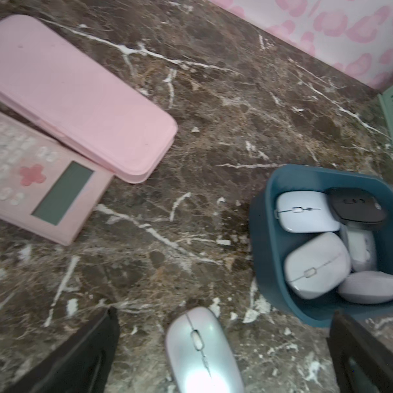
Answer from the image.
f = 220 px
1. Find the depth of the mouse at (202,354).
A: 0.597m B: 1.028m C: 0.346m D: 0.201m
D
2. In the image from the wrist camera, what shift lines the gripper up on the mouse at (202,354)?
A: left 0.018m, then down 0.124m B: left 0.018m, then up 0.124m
A
